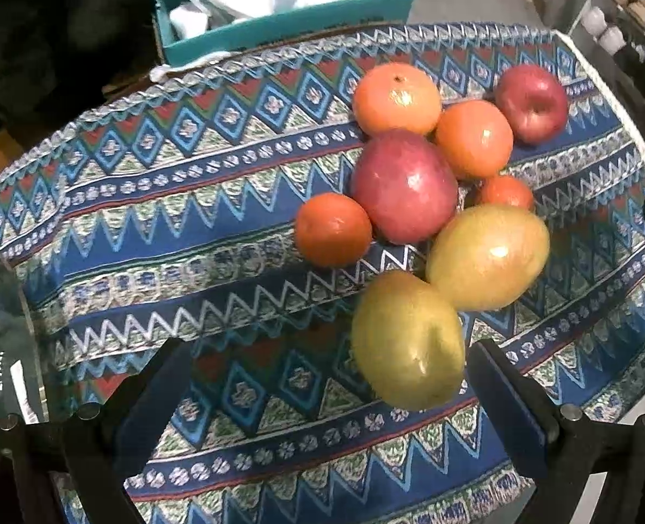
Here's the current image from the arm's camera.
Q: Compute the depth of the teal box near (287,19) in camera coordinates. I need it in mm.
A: Approximately 323 millimeters
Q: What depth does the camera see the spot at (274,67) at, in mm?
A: Approximately 249 millimeters
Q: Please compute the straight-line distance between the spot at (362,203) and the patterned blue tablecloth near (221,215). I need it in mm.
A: Approximately 100 millimeters
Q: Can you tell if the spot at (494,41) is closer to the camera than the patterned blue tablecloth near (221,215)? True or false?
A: False
